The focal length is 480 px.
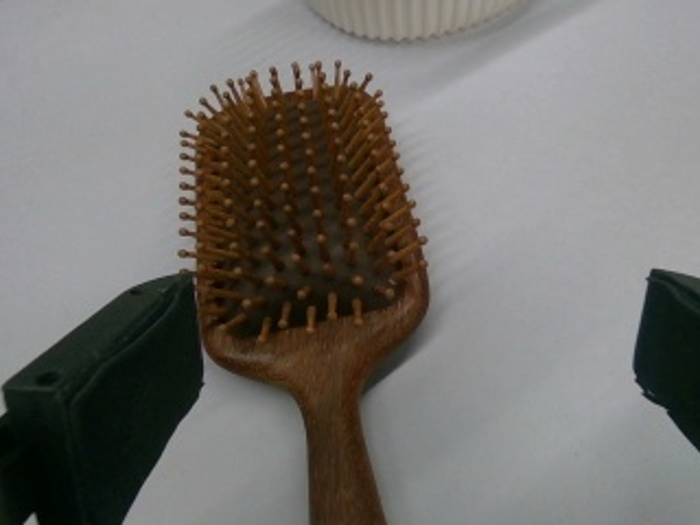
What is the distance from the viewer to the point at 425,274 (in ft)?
0.55

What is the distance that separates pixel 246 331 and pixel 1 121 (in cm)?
20.4

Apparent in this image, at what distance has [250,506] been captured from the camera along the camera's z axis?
0.493 feet

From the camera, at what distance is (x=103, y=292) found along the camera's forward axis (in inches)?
7.76

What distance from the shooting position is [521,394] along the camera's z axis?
0.513 feet

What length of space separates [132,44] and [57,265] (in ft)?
0.48

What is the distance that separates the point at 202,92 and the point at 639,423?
0.24 metres

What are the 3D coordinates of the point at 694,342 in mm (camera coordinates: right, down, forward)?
(56, 13, 75)

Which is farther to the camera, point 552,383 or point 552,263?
point 552,263

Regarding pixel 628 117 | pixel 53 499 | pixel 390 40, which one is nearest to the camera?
pixel 53 499

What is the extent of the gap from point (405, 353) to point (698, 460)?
9.6 cm

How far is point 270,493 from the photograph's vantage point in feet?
0.50

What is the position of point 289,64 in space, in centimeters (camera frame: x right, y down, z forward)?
(-3.2, -10.6, 25.4)

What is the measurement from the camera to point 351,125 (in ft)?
0.64

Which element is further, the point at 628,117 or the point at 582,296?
the point at 628,117

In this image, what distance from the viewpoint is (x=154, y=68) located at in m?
0.27

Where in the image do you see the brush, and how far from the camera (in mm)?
(302, 230), 169 mm

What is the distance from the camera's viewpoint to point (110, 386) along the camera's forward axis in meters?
0.07
